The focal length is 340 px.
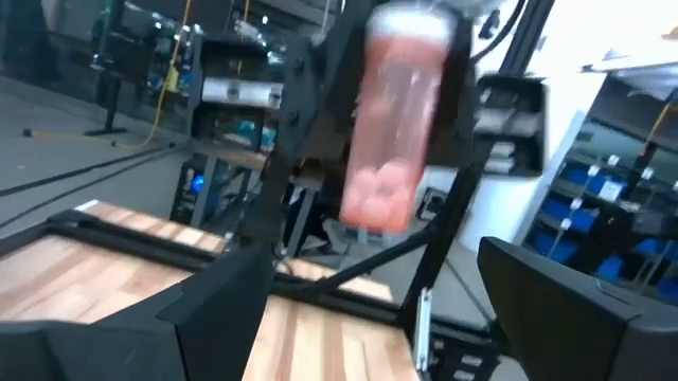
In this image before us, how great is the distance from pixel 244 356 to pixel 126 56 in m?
4.941

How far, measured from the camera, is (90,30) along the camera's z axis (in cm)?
403.8

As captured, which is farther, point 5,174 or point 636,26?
point 636,26

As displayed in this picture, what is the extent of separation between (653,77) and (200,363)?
616.6cm

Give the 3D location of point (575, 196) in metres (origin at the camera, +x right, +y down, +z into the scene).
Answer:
(3.218, 0.034, 4.695)

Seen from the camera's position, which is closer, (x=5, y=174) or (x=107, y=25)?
(x=5, y=174)

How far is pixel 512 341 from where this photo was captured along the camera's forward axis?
9.0 cm

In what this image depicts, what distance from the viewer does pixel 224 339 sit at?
2.95 inches

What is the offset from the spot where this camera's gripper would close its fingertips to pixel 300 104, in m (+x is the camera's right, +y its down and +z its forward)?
(-0.030, -0.061, 0.052)

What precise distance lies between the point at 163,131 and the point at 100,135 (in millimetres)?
694

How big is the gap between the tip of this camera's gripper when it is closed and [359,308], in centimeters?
67.3

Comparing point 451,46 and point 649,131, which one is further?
point 649,131

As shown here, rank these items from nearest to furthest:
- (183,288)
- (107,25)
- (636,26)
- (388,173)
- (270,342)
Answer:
1. (183,288)
2. (388,173)
3. (270,342)
4. (636,26)
5. (107,25)

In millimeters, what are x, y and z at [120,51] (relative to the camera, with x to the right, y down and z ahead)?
(-2603, -1670, 3974)

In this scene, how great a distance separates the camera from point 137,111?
14.284 ft

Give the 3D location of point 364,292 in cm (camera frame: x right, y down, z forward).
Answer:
(5.4, 23.9, 82.8)

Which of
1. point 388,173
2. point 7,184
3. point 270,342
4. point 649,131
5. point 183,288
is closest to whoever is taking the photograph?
point 183,288

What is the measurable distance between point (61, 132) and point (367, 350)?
452.6cm

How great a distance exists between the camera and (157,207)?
285.0 cm

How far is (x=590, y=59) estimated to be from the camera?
3468 mm

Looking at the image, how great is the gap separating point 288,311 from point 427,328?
27.8 cm

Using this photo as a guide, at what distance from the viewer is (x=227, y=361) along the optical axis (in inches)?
3.00

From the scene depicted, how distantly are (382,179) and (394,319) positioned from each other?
2.338 feet

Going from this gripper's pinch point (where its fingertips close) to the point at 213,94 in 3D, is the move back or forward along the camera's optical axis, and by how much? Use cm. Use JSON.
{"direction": "forward", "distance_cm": 6.4}

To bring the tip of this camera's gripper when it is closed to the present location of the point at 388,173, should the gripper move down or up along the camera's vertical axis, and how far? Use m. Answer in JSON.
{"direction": "up", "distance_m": 0.025}

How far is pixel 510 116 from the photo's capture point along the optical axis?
19.0cm

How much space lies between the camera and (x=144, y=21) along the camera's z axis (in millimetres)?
4000
